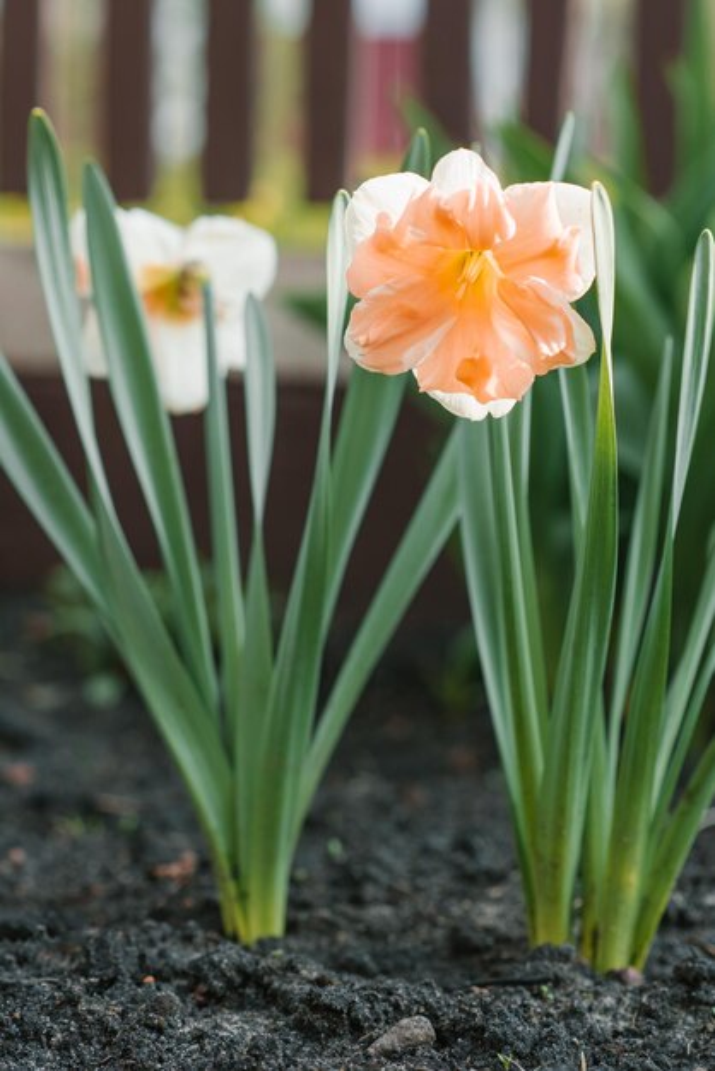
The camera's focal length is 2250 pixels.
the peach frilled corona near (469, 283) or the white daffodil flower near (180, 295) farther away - the white daffodil flower
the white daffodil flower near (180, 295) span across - 8.5 centimeters
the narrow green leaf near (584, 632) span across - 1.6 centimeters
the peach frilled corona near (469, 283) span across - 8.9 centimeters
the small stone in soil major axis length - 2.6 centimeters
